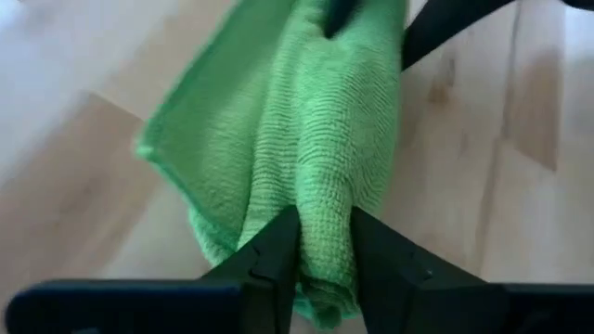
Operator: Under 8 cm from my fingertips to the green towel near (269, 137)? Write 1 for yes and 0 for no.
Robot: 1
